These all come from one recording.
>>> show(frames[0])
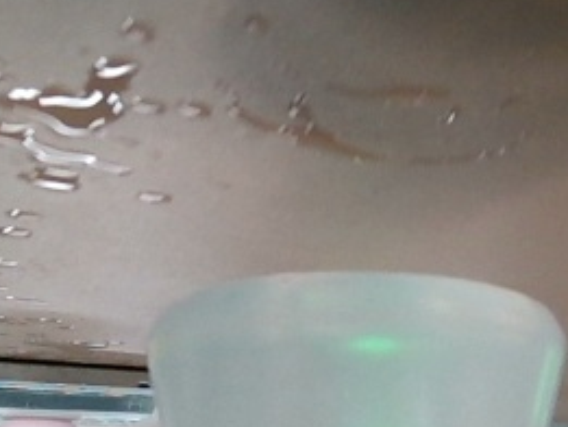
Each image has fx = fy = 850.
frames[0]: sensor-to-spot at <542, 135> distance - 0.188m
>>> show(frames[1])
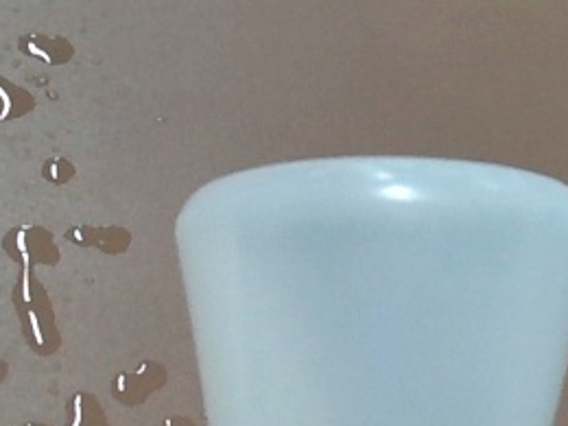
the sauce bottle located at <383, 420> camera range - 0.114m
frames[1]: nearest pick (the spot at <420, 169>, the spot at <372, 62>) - the spot at <420, 169>
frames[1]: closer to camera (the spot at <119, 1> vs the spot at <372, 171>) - the spot at <372, 171>
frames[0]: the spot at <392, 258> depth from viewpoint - 0.301m
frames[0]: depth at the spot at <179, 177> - 0.233m
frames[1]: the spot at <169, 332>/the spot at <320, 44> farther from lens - the spot at <320, 44>
